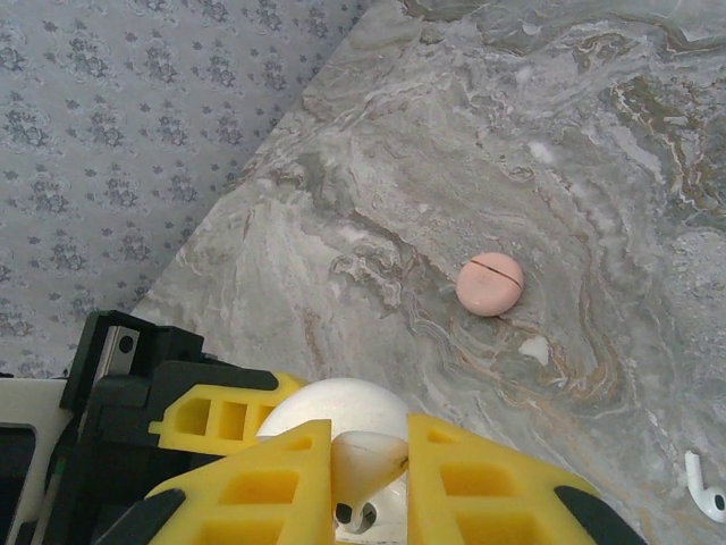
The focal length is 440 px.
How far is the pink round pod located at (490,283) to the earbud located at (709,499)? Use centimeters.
16.8 centimeters.
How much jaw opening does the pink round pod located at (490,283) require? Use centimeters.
4.9 centimeters.
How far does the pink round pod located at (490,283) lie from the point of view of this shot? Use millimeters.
323 millimeters.
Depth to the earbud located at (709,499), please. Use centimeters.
21.4 centimeters.
